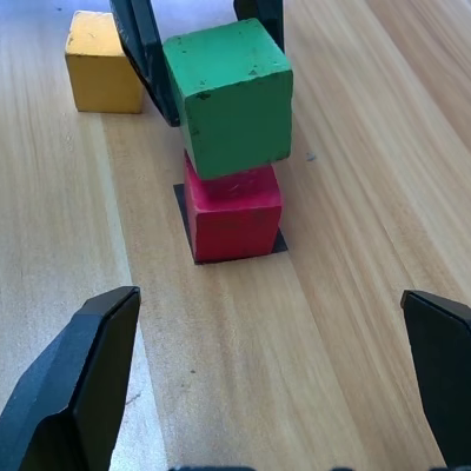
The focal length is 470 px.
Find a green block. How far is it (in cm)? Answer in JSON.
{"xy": [232, 79], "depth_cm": 15.9}
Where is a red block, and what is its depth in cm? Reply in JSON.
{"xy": [232, 209], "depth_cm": 20.3}
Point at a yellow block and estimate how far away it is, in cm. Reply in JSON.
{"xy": [104, 79], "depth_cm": 25.9}
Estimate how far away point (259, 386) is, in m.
0.203
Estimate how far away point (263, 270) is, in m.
0.233
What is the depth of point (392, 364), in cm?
21.2
